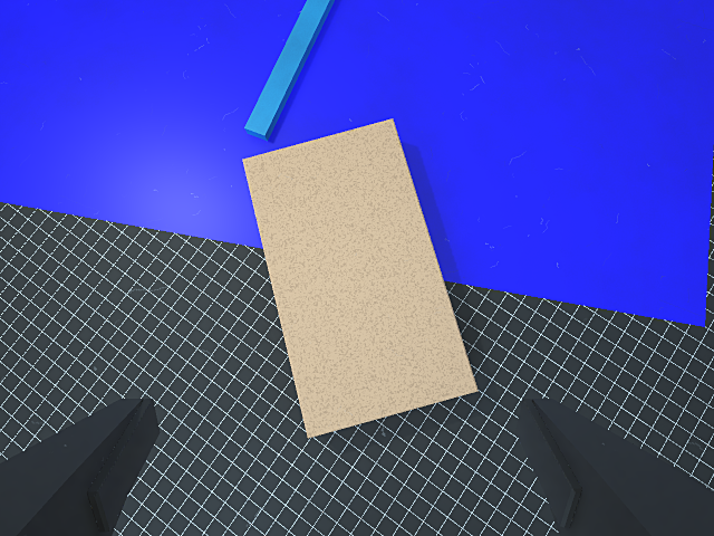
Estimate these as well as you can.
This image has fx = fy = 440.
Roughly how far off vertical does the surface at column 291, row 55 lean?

about 90 degrees

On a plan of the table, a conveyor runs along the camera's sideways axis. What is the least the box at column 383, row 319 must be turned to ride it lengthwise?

about 75 degrees

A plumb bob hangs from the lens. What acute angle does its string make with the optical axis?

about 11 degrees

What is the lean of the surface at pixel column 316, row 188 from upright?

about 90 degrees

